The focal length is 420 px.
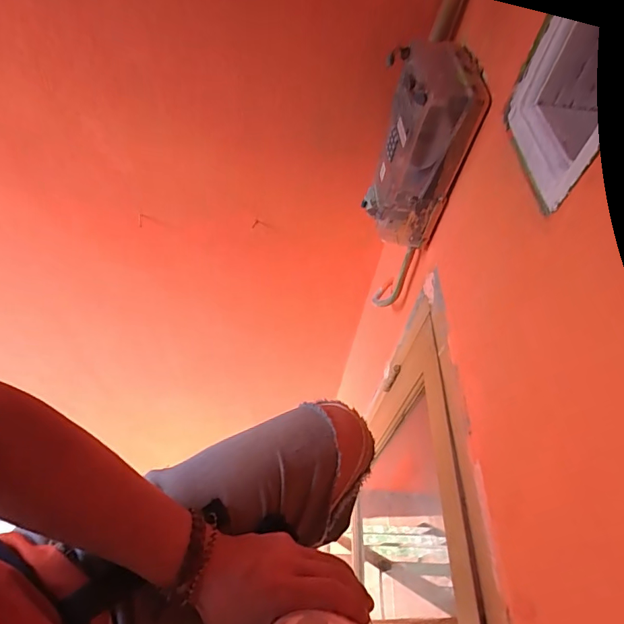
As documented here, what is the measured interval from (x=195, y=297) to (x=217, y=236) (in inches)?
9.27

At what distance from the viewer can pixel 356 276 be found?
102.4cm

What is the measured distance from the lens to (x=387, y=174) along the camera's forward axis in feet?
1.83

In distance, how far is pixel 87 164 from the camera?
2.436 feet

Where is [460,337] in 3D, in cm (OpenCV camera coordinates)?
(16.4, 2.9, 46.5)

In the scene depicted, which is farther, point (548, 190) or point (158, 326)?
point (158, 326)

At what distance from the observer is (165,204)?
82.9cm

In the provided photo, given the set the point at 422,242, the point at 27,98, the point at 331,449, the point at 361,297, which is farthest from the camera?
the point at 361,297

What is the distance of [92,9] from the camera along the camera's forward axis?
18.38 inches

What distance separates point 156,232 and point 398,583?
1165mm

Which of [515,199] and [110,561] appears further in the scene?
[515,199]

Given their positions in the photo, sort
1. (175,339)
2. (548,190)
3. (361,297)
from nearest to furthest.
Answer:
1. (548,190)
2. (361,297)
3. (175,339)

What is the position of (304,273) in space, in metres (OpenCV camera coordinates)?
(-0.019, -0.095, 1.030)

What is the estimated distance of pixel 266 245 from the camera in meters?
0.95

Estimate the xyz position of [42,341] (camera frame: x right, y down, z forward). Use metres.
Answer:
(-0.730, 0.081, 1.137)

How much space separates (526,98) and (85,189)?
0.75 metres

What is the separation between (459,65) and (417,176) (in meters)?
0.12

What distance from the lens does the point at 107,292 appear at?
1.06 meters

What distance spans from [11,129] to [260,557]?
766mm

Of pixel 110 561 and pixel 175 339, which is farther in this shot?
pixel 175 339

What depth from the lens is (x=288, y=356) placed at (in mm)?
1248

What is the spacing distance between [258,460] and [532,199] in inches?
13.40

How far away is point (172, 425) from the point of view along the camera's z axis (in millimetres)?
1363
